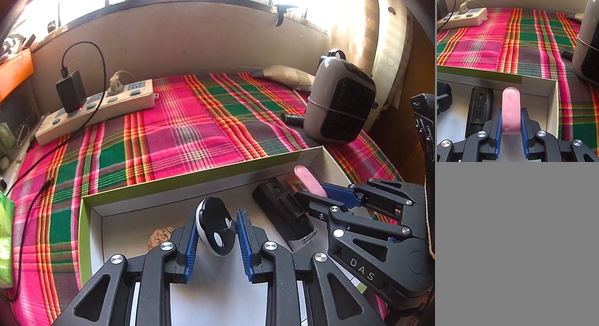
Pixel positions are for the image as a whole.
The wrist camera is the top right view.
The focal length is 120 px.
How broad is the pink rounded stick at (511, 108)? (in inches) 0.7in
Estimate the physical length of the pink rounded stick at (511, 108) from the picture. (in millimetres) 48mm
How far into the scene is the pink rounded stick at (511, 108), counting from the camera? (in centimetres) 10.9cm
